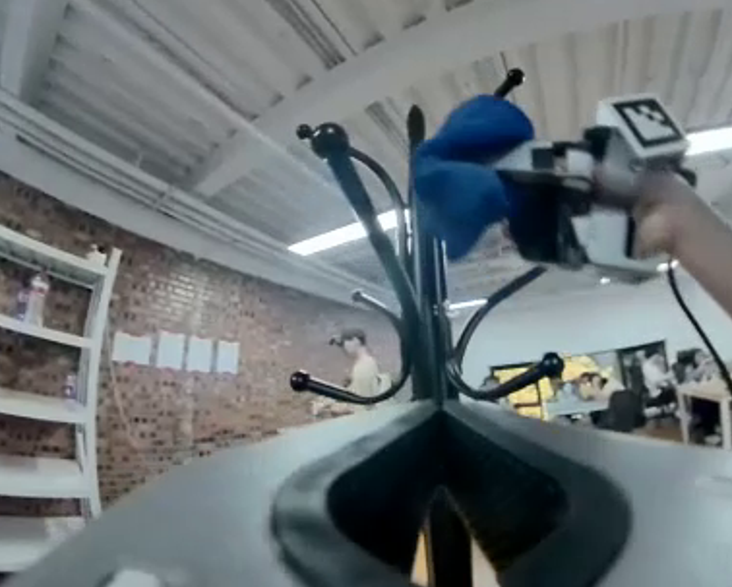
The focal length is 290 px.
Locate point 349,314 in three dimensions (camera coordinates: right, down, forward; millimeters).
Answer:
(-234, 301, 4169)

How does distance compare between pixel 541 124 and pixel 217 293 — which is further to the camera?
pixel 217 293

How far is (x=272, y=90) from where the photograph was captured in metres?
1.497

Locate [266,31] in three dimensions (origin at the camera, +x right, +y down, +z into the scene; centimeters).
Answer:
(-56.4, -127.2, 113.4)

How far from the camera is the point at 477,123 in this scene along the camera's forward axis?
0.173 m

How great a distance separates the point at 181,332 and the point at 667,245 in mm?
2785

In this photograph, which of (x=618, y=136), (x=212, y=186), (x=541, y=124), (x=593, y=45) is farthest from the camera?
(x=212, y=186)

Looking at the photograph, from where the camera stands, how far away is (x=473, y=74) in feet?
4.199

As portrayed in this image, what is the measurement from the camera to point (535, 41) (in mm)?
816

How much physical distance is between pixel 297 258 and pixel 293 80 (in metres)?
1.811

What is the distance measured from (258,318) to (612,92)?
11.436 feet

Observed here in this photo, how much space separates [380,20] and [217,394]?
288.3cm

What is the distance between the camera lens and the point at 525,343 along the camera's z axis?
462.6cm

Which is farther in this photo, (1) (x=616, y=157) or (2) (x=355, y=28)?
(2) (x=355, y=28)

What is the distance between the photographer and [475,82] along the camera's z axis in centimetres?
132.5

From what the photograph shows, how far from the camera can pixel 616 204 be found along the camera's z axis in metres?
0.145

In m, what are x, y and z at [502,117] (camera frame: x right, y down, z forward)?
(0.094, -0.126, 0.169)

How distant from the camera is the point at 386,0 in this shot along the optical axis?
95.4 centimetres

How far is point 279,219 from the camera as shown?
3015 mm

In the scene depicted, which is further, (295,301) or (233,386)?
(295,301)

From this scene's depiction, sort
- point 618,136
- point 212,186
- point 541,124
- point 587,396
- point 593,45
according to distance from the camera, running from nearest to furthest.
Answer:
point 618,136 → point 593,45 → point 541,124 → point 212,186 → point 587,396

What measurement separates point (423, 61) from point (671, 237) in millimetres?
1344

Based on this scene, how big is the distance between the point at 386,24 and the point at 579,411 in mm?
3664
